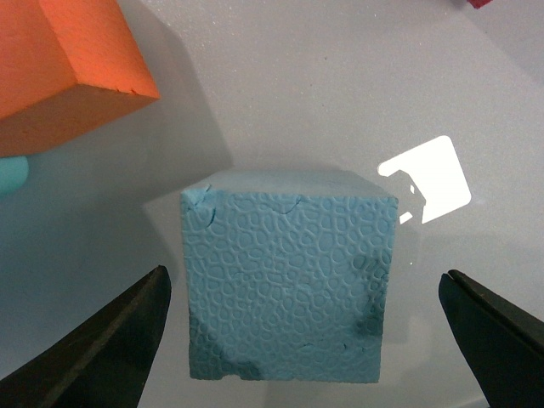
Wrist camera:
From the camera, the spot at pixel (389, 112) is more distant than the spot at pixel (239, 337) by five centimetres.
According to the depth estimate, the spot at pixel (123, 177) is sixteen centimetres from the camera.
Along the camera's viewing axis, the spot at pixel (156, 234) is sixteen centimetres out.
